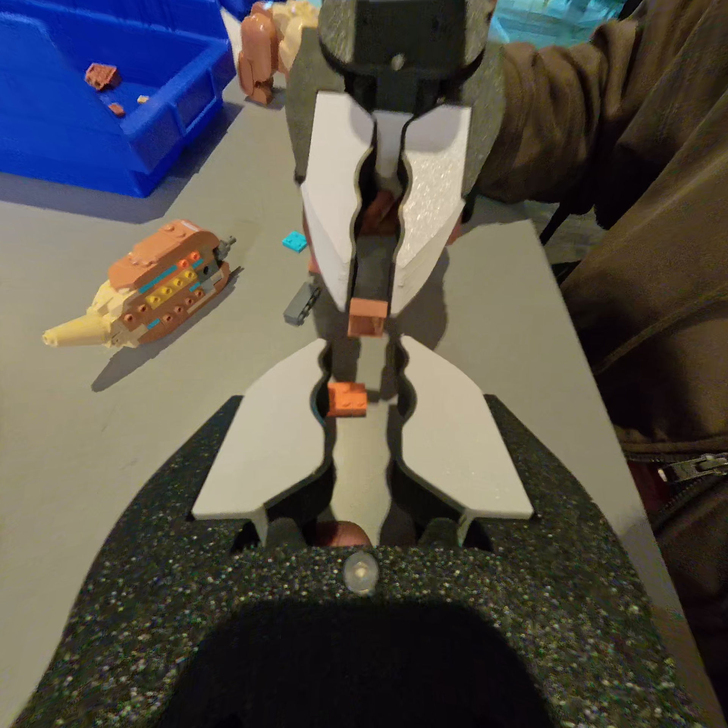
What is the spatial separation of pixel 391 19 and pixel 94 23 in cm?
37.1

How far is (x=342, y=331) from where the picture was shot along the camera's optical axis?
20.7 cm

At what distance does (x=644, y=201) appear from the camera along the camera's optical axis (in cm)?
21.4

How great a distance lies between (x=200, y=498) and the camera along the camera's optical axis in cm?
6.5

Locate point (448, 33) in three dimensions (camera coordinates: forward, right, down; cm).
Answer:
(12.8, 3.5, -13.8)

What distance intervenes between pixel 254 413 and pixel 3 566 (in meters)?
0.143

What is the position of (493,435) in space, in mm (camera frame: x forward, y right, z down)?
(79, 34, 19)

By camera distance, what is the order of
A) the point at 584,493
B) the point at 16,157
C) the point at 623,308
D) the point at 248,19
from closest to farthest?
the point at 584,493, the point at 623,308, the point at 16,157, the point at 248,19

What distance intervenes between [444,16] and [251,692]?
0.698 ft

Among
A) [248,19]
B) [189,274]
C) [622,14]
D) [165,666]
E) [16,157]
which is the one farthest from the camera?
[622,14]

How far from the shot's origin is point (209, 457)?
7.4 cm

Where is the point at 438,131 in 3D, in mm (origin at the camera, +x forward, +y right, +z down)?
(129, 32, -99)

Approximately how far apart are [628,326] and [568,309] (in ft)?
0.178

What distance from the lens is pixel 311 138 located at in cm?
13.1

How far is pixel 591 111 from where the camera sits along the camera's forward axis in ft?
0.802

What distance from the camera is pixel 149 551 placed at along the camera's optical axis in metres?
0.056

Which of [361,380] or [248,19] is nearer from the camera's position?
[361,380]

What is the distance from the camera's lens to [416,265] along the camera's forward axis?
0.128m

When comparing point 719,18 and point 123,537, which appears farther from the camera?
point 719,18

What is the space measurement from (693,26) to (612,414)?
0.265 metres

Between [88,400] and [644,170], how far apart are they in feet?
1.375

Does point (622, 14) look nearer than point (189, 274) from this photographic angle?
No

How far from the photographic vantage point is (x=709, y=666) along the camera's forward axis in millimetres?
167

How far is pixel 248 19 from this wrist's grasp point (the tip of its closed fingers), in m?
0.374

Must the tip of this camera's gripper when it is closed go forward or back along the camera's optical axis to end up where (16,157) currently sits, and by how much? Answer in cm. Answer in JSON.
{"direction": "forward", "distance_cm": 8.4}

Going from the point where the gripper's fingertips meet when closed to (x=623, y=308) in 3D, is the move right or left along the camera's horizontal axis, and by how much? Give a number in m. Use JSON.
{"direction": "right", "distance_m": 0.175}

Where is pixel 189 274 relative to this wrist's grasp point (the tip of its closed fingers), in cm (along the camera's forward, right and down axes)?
(3.5, -10.2, -4.3)
